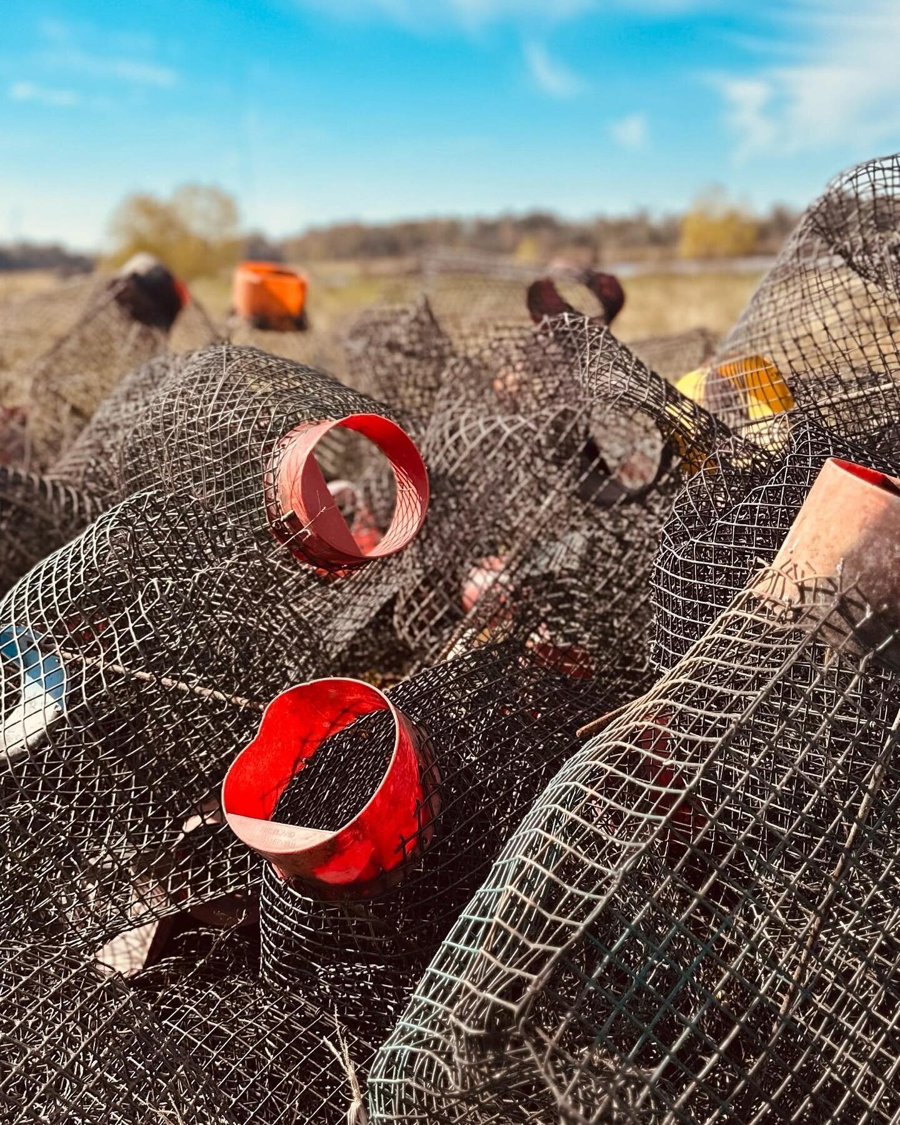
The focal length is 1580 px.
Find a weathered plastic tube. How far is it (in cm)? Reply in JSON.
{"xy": [319, 505], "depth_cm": 142.6}
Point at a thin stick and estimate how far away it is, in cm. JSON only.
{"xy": [162, 680], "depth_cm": 135.4}
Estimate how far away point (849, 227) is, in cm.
174.2
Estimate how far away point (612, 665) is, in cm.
157.9
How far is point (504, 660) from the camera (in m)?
1.503
